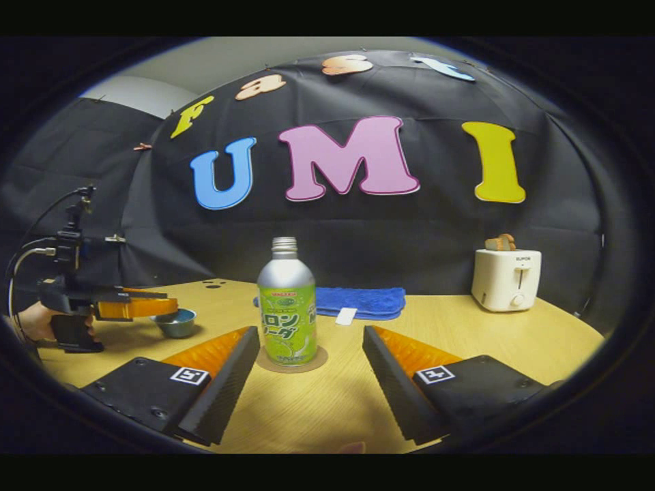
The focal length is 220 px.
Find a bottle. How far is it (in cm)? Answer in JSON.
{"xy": [286, 280], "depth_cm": 22.8}
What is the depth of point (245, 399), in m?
0.176
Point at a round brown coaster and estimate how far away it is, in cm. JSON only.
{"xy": [319, 360], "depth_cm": 26.6}
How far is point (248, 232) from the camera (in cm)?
66.7
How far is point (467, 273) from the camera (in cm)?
45.7
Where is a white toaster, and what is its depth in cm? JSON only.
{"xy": [498, 270], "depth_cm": 30.8}
